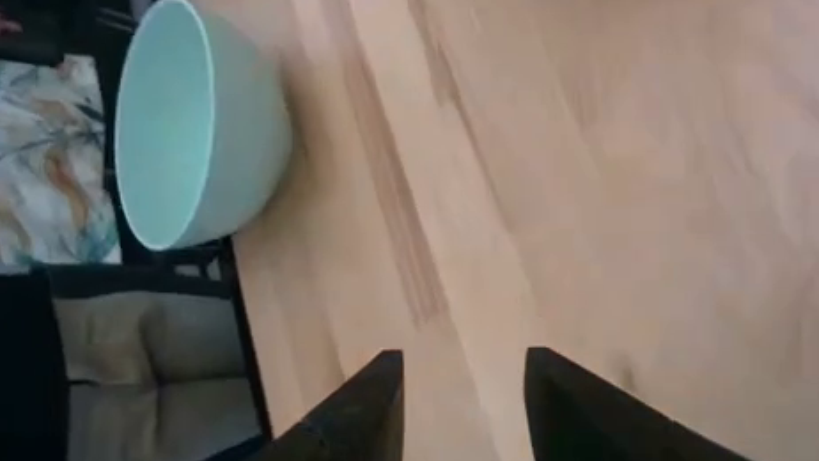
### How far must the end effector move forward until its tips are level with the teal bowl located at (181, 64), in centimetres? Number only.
29.5

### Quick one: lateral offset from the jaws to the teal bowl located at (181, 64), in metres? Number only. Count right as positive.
-0.156

